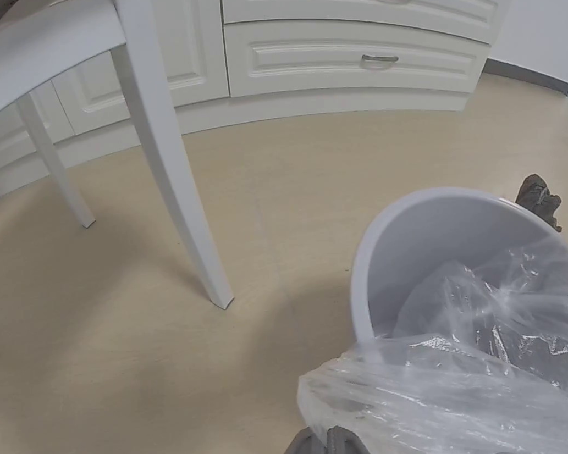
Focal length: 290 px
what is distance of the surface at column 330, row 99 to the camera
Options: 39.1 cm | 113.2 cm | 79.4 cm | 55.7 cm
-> 79.4 cm
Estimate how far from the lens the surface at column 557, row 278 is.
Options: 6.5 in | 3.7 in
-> 6.5 in
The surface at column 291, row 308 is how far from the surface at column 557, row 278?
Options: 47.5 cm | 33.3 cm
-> 33.3 cm
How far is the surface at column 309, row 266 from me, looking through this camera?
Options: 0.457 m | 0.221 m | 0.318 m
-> 0.457 m
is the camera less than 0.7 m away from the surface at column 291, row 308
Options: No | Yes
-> Yes
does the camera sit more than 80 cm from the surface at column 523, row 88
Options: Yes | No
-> Yes
